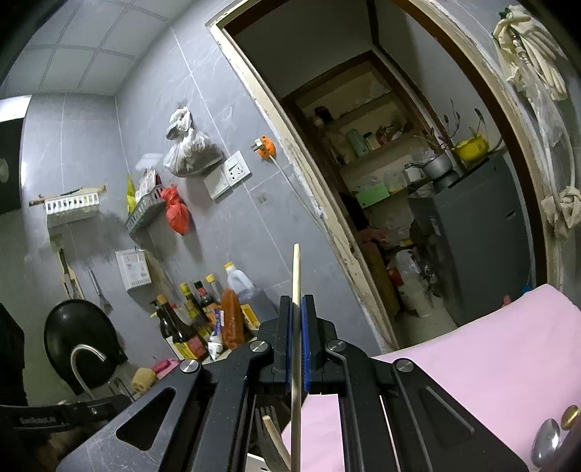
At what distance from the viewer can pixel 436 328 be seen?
1.171 meters

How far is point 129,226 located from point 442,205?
1.312 m

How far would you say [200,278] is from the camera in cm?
81.7

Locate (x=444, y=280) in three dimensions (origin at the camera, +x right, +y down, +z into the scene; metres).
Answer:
(0.912, 0.216, 1.100)

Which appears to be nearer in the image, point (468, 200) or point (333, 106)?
point (468, 200)

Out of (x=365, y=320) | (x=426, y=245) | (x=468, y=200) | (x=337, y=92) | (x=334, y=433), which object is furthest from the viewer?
(x=337, y=92)

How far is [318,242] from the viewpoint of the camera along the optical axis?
0.620 meters

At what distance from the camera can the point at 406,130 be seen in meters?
1.484

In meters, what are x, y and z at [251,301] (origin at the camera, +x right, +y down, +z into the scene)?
(-0.117, 0.164, 0.630)

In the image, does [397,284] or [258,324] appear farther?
[397,284]

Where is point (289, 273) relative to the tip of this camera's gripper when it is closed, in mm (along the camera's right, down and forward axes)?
(-9, 51, 543)

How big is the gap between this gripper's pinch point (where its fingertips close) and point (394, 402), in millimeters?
83

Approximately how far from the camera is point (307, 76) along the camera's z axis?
1572 millimetres

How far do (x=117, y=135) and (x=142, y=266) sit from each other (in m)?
0.798

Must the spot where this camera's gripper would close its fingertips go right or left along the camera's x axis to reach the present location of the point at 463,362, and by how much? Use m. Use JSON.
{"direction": "right", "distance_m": 0.228}

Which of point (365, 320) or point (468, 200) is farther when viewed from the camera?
point (468, 200)

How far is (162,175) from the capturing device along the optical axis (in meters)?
0.775

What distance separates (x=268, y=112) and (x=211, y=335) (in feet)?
2.414

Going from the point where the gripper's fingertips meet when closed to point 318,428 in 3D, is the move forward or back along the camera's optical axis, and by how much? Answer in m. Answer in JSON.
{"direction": "forward", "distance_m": 0.095}

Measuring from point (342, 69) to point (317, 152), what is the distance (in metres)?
0.828

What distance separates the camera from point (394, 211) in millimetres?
1655

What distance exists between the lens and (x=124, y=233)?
0.774m

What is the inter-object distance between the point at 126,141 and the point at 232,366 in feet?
4.248

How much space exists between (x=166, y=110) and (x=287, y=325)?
100.7cm

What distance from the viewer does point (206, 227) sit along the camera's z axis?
2.448 ft

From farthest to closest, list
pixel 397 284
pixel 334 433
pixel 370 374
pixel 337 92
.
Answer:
pixel 337 92
pixel 397 284
pixel 334 433
pixel 370 374

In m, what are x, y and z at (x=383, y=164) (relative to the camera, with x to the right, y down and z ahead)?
(0.759, -0.667, 1.666)
